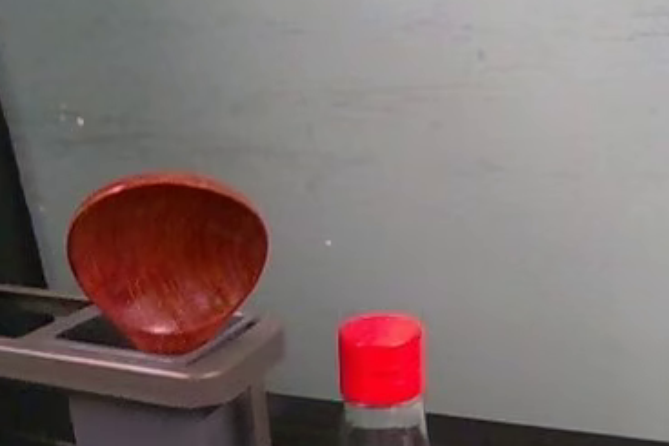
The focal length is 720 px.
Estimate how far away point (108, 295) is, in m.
0.228
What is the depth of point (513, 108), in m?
0.746
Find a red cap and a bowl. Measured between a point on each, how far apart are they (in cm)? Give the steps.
Red cap: at (382, 346), depth ≈ 22.8 cm
Bowl: at (164, 246), depth ≈ 22.4 cm
Gap in the image plane ≈ 7.5 cm
Depth gap = 22.8 − 22.4 = 0.4 cm
Distance = √(gap in the image plane² + depth gap²) = √(7.5² + 0.4²) = 7.5 cm
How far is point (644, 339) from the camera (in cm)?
79.5
